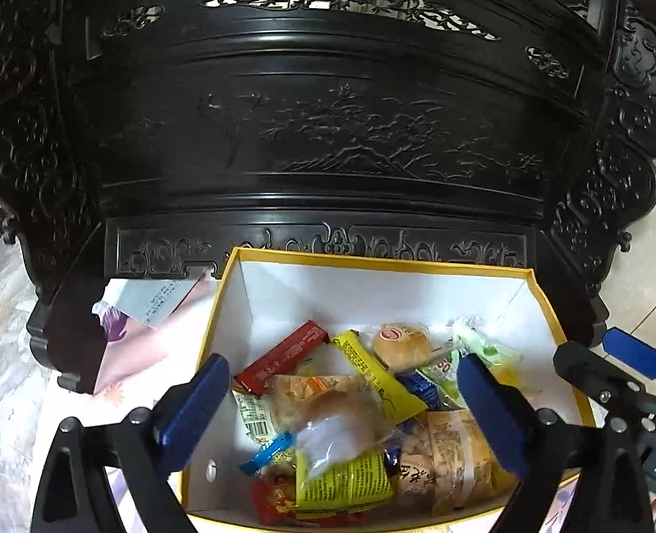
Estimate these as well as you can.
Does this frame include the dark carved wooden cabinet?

Yes

